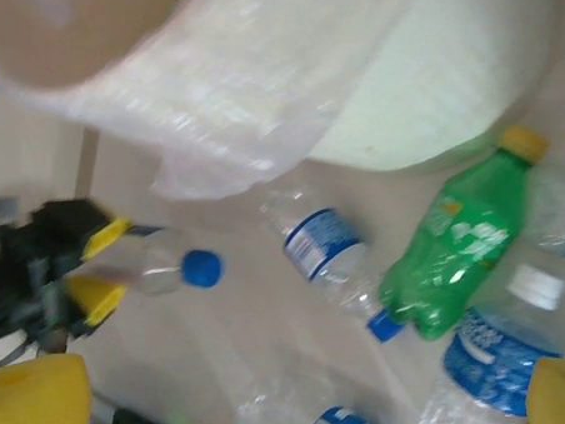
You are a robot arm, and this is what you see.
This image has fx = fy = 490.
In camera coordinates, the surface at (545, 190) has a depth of 12 inches.
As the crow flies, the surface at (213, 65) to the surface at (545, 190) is 9 inches.
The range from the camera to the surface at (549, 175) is 12 inches.
